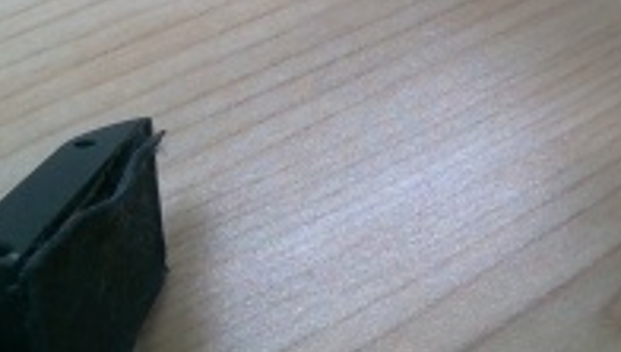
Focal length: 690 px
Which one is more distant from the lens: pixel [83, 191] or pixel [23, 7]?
Pixel [23, 7] sits farther back.
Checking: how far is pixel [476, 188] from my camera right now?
The camera is 0.109 meters from pixel [476, 188].
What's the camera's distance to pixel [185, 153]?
Around 0.114 meters.
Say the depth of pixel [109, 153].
It's about 0.083 meters away.
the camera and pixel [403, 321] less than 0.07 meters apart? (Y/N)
N
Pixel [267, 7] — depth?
0.126 meters or so.
